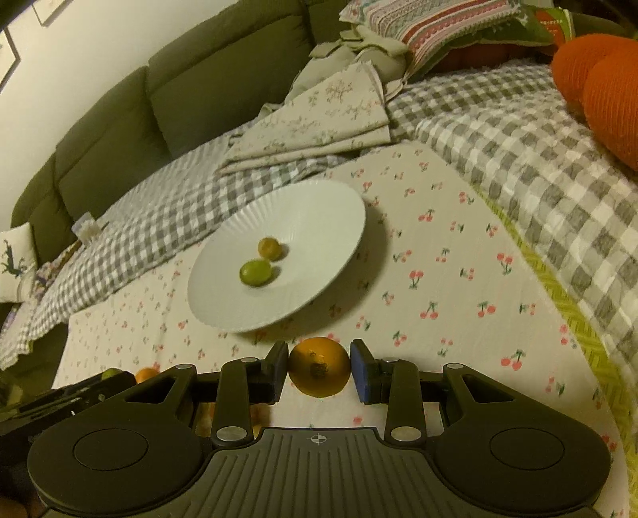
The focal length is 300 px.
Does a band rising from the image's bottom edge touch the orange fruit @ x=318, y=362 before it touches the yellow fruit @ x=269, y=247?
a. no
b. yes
b. yes
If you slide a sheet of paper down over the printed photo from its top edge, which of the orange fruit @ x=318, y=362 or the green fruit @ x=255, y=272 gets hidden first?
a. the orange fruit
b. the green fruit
b. the green fruit
